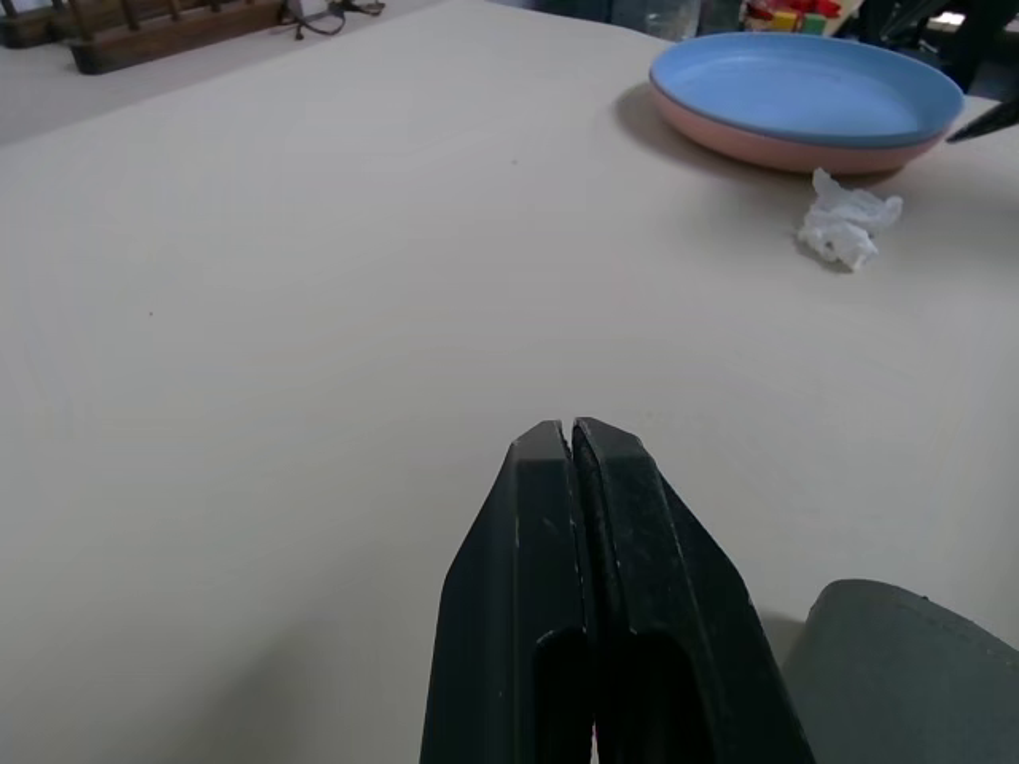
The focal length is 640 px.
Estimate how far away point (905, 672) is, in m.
0.132
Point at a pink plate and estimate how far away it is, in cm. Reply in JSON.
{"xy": [749, 145], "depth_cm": 34.7}
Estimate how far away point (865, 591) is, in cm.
14.6
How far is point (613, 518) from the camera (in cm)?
6.9
